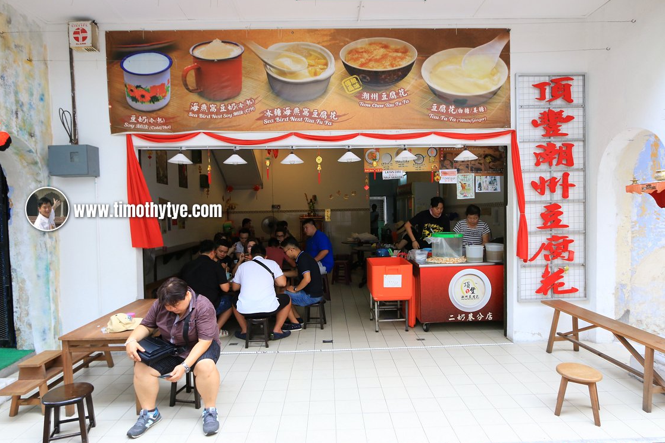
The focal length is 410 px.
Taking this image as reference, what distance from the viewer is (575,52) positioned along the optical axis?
501 centimetres

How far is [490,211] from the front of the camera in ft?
26.8

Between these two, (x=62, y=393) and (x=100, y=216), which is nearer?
(x=62, y=393)

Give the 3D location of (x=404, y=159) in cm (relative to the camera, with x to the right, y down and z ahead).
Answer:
(91, -79, 513)

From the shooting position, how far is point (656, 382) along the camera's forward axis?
3.55 m

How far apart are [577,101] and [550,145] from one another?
652 millimetres

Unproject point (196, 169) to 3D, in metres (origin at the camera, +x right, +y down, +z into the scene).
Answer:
(-3.07, -1.18, 9.17)

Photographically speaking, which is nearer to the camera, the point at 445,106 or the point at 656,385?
the point at 656,385

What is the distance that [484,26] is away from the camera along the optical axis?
16.4 feet

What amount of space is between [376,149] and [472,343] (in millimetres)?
2790

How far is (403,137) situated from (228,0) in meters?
2.51

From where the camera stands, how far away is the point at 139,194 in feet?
16.1

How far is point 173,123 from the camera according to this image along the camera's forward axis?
4.91 metres

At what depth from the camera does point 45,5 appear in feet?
14.5

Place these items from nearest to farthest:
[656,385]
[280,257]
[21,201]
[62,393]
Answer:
[62,393], [656,385], [21,201], [280,257]

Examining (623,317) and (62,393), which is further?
(623,317)

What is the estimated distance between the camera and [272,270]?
5117 mm

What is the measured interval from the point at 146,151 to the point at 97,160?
3.62ft

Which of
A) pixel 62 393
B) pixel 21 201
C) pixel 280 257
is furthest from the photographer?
pixel 280 257

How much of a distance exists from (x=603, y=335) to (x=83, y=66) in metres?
7.12

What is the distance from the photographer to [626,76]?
4456 mm

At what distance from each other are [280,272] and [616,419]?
3.64 m

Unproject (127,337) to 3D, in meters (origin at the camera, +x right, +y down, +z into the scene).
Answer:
(-1.64, 0.93, 3.23)
